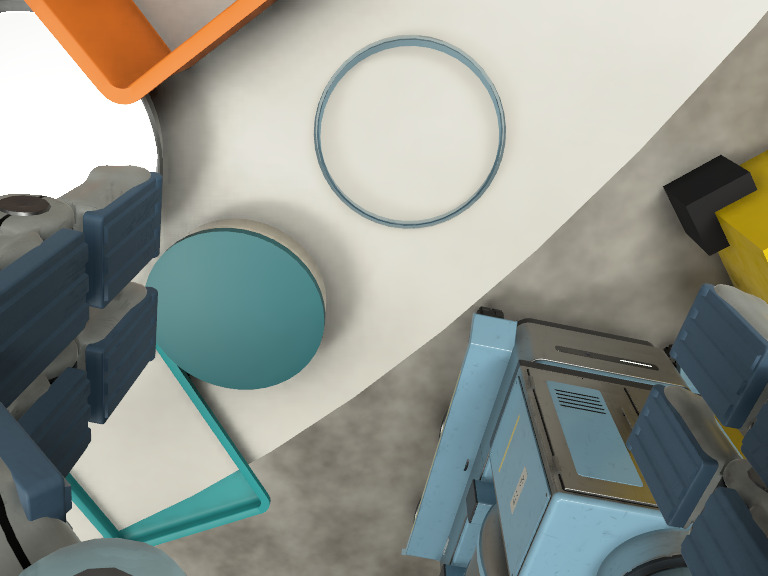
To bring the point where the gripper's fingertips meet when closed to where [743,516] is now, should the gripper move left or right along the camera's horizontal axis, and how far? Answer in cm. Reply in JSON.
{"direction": "right", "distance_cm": 5.9}

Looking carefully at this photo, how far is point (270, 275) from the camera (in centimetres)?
38.2

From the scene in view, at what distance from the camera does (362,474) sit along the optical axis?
5.435 ft

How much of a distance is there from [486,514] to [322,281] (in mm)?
921

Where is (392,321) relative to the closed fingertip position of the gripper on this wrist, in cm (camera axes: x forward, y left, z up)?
(27.7, 0.2, -1.5)

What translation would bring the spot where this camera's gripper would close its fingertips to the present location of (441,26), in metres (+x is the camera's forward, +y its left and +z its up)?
(0.193, -0.024, 0.149)

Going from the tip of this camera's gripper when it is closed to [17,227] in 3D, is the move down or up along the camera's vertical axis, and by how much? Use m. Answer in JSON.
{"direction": "up", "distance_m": 0.017}

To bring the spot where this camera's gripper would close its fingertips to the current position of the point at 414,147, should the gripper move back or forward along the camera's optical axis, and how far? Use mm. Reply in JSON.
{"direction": "forward", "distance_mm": 224}

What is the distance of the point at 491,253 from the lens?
40.1 centimetres

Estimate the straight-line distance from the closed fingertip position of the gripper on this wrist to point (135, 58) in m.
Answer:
0.242

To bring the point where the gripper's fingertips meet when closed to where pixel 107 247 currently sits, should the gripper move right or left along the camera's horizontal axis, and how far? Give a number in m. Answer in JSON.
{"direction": "left", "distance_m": 0.058}

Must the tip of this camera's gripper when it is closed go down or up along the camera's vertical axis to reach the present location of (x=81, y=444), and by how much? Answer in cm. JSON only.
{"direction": "down", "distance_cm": 2.2}

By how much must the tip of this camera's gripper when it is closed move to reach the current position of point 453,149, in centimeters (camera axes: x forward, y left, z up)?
(22.3, -3.4, 8.9)

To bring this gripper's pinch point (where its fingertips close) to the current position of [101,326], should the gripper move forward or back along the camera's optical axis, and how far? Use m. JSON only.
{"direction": "back", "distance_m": 0.021}

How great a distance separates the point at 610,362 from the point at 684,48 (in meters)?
0.993

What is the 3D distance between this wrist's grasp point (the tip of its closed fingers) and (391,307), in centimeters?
27.3

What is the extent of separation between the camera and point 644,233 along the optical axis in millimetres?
1325

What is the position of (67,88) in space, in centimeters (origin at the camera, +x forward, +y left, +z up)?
(36.5, 18.3, 11.5)

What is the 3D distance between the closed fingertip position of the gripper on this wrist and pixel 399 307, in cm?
27.3

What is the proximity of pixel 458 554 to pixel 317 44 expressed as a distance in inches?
52.34
